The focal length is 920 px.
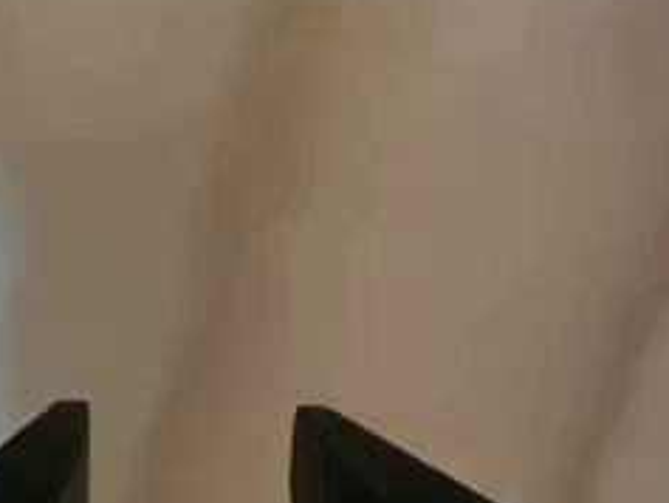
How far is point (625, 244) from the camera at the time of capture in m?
0.27

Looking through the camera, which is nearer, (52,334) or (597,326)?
(52,334)

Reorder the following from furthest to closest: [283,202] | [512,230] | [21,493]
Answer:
[512,230] > [283,202] > [21,493]

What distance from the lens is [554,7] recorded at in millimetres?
246

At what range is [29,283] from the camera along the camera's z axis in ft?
0.67

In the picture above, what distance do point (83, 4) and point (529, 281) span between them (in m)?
0.14

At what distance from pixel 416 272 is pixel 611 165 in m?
0.06

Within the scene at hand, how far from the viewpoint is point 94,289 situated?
21.3 cm

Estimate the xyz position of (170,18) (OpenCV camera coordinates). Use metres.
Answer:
(-0.037, -0.053, 0.208)

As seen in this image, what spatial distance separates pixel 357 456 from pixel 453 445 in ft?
0.58

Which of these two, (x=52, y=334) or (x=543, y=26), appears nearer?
(x=52, y=334)

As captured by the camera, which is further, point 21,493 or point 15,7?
point 15,7

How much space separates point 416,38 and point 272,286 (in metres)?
0.07

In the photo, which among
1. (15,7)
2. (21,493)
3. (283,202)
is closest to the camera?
(21,493)

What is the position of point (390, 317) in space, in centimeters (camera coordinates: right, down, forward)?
(1.3, 1.7, 24.7)

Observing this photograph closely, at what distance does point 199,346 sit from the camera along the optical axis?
227 mm

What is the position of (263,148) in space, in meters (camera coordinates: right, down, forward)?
(-0.018, -0.025, 0.223)

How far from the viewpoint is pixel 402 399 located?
0.833 feet

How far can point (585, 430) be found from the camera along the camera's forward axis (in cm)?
28.0

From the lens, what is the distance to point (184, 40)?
0.689 feet

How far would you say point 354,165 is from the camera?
0.766 feet

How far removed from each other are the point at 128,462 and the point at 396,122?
108 millimetres

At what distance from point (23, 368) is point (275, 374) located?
0.07 m
